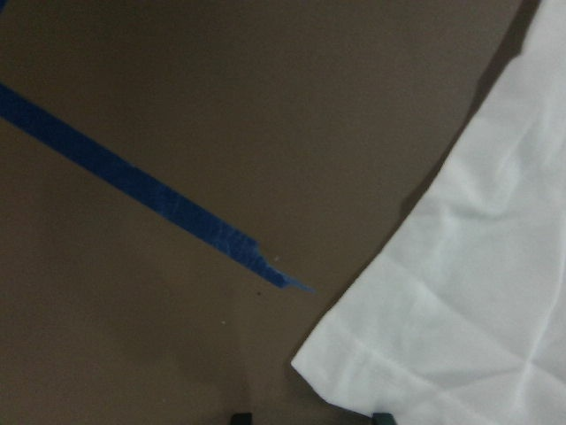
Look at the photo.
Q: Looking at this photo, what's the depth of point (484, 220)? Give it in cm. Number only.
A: 15.0
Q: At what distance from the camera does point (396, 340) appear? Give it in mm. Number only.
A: 153
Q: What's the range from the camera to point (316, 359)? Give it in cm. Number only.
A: 15.3
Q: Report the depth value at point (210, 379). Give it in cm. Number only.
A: 15.3
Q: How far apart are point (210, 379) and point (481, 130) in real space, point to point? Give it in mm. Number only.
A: 134
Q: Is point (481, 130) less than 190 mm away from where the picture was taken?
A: Yes
